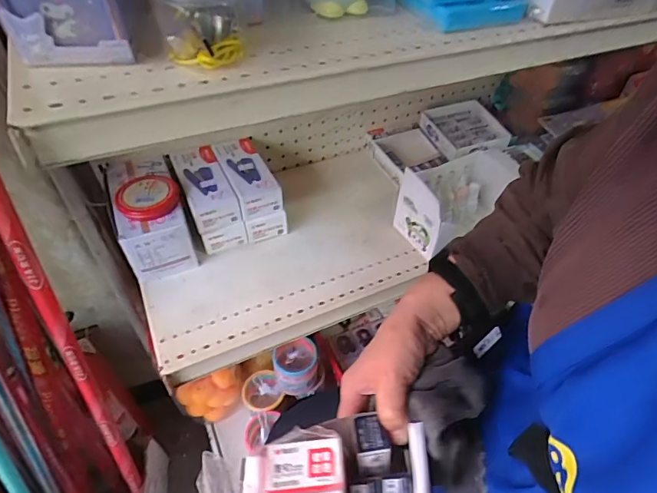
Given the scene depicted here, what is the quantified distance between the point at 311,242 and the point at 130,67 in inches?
14.61

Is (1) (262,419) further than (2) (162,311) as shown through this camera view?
Yes

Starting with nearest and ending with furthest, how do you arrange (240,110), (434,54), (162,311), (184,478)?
1. (240,110)
2. (434,54)
3. (162,311)
4. (184,478)

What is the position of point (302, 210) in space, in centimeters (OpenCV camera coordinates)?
(-4.0, -6.0, 70.9)

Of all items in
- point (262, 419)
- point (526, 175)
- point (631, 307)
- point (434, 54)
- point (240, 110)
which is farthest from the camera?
point (262, 419)

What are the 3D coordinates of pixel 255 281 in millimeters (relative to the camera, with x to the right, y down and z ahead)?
(-102, 49, 619)

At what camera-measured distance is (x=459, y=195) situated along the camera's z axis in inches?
24.33

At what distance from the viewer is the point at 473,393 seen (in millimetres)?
340

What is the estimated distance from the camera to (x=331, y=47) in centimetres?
35.2

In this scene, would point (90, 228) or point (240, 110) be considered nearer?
point (240, 110)

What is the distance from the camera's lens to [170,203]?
0.577m

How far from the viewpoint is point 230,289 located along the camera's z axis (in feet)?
1.984

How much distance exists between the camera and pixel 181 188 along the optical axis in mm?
602

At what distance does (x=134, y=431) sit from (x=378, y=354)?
2.646ft

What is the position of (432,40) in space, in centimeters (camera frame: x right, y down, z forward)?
(9.0, -17.8, 36.4)

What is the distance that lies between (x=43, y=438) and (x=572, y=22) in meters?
0.884

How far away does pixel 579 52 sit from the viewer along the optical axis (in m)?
0.427

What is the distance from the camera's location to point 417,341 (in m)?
0.356

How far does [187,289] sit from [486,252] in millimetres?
393

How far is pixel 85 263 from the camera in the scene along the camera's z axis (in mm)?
755

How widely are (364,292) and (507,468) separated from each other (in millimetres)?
306

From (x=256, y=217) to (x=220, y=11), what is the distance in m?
0.333

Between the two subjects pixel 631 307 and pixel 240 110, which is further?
pixel 240 110
